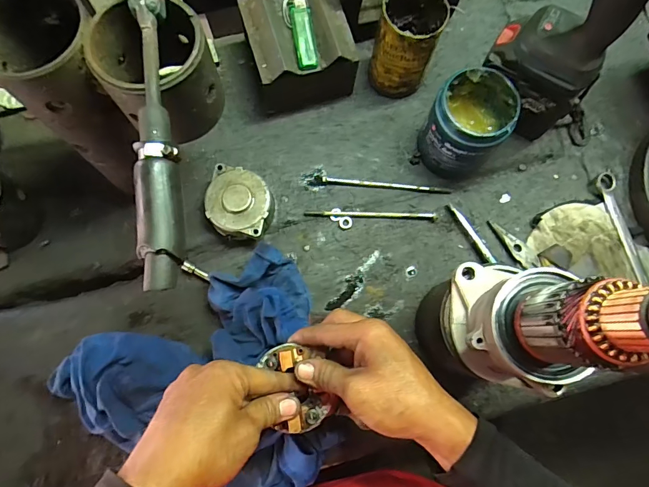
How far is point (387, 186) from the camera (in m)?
0.520
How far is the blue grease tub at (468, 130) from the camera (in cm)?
49.1
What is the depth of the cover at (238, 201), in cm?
49.4
